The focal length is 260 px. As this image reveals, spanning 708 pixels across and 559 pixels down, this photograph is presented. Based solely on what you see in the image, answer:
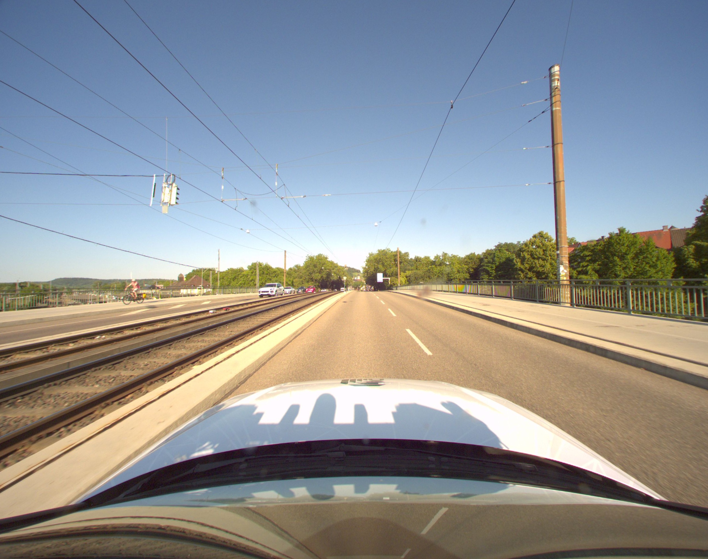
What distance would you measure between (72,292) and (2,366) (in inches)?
733

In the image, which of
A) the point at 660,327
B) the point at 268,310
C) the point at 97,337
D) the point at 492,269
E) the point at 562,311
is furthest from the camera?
the point at 492,269

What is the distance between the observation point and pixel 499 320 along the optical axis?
903 centimetres

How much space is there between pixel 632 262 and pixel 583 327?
34.4 meters

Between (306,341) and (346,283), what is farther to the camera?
(346,283)

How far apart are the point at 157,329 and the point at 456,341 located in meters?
8.68

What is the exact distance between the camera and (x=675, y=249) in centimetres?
3657

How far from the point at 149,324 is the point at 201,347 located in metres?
5.27

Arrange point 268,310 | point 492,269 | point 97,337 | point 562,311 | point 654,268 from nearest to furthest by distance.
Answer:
point 97,337 < point 562,311 < point 268,310 < point 654,268 < point 492,269

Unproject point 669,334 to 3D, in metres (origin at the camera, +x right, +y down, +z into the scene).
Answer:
(7.00, 1.26, 5.98)

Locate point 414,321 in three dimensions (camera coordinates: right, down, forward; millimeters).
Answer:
(1998, 1553, 9601)

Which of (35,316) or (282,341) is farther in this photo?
(35,316)

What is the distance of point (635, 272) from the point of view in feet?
101

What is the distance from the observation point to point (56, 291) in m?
17.6

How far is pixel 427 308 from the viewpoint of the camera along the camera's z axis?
14153mm

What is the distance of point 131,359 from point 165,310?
578 inches

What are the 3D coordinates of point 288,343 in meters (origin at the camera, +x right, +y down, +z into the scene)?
(-1.70, 1.57, 6.40)

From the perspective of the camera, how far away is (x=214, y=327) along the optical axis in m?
8.46

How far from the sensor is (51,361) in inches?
209

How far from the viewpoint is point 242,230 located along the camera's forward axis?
98.4 ft

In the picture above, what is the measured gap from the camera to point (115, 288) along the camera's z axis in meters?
21.9

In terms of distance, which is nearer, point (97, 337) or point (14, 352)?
point (14, 352)

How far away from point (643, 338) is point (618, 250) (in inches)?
1431
